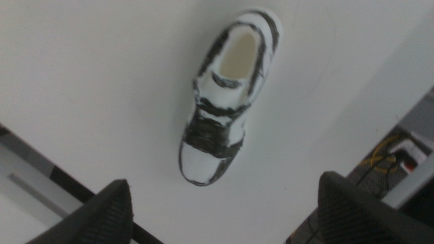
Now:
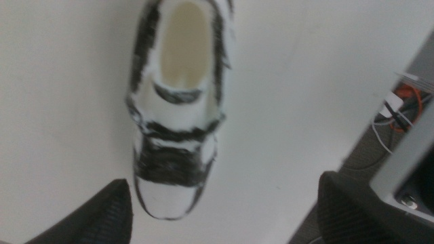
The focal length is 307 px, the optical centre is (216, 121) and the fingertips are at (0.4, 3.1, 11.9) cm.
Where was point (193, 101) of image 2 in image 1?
[232, 88]
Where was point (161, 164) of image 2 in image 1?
[202, 133]
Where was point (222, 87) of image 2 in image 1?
[254, 86]
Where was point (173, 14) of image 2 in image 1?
[236, 40]
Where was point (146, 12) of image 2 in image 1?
[221, 34]
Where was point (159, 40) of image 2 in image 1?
[223, 51]
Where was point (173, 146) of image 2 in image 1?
[213, 119]
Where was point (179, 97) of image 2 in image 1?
[224, 82]
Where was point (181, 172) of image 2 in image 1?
[213, 142]
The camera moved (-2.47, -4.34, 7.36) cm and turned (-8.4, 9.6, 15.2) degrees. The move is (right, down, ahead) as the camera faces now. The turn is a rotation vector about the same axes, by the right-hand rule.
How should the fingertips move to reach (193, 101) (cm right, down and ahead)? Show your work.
In image 1: (232, 88)
Lens distortion: small
Corrected for the turn = (232, 88) rotated by (8.4, -9.6, -15.2) degrees = (165, 45)
Disparity in y = 45 - 101 = -56 px
Pixels from centre = 45 - 121 = -76 px
Depth = (focal length * move down - pixels from centre * move ahead) / disparity = (307 * (-4.34) - (-76) * 7.36) / (-56) = (-1332.38 - (-559.36)) / (-56) = -773.02 / (-56) = 13.8 cm
Right of the camera = (x - centre x) * depth / focal length = (193 - 216) * 13.8 / 307 = -1.0 cm
Down from the camera = (y - centre y) * depth / focal length = (101 - 121) * 13.8 / 307 = -0.9 cm
Offset = (right, down, depth) - fingertips = (-1.0, -0.9, 13.8) - (0.4, 3.1, 11.9) = (-1.4, -4.0, 1.9) cm
Between the fingers? no
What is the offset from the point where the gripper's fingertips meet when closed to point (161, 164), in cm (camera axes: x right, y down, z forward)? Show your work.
In image 1: (202, 133)
Lens distortion: small
Corrected for the turn = (202, 133) rotated by (8.4, -9.6, -15.2) degrees = (148, 98)
Disparity in y = 98 - 164 = -66 px
Pixels from centre = 98 - 121 = -23 px
Depth = (focal length * move down - pixels from centre * move ahead) / disparity = (307 * (-4.34) - (-23) * 7.36) / (-66) = (-1332.38 - (-169.28)) / (-66) = -1163.1 / (-66) = 17.6 cm
Right of the camera = (x - centre x) * depth / focal length = (161 - 216) * 17.6 / 307 = -3.2 cm
Down from the camera = (y - centre y) * depth / focal length = (164 - 121) * 17.6 / 307 = 2.5 cm
Offset = (right, down, depth) - fingertips = (-3.2, 2.5, 17.6) - (0.4, 3.1, 11.9) = (-3.6, -0.6, 5.7) cm
Between the fingers? no
